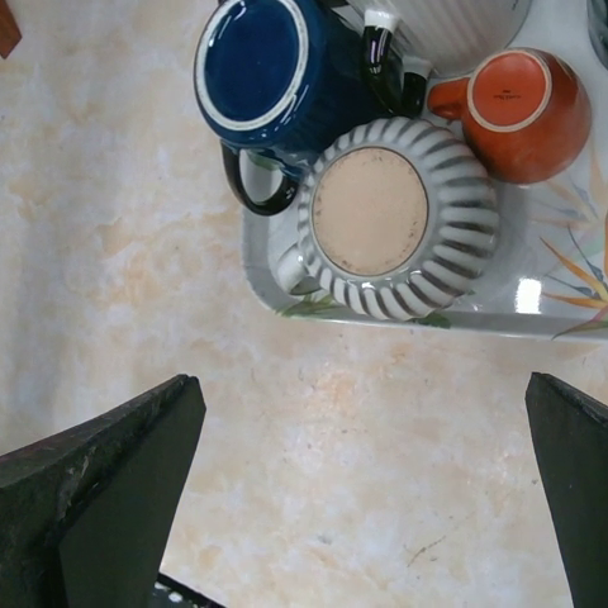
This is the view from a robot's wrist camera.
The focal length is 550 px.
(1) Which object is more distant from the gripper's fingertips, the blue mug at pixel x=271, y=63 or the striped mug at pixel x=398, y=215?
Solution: blue mug
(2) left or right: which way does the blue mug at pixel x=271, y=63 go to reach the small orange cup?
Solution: right
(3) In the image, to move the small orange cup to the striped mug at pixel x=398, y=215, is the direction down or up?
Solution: down
